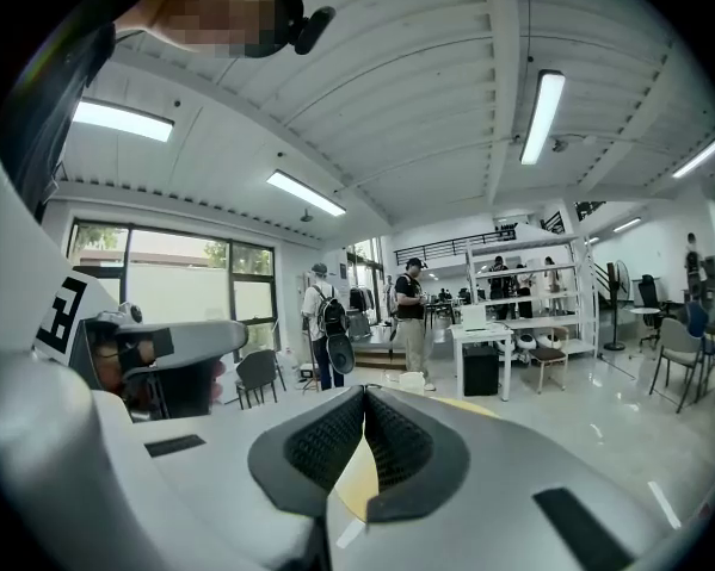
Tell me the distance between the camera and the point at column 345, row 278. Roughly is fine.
5.2 m
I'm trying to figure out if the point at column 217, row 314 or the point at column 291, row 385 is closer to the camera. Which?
The point at column 217, row 314
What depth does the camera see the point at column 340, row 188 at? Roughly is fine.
2.3 m
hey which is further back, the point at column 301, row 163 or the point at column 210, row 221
The point at column 210, row 221
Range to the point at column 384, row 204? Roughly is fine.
3.0 m
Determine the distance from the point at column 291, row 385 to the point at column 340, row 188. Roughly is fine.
3.0 m
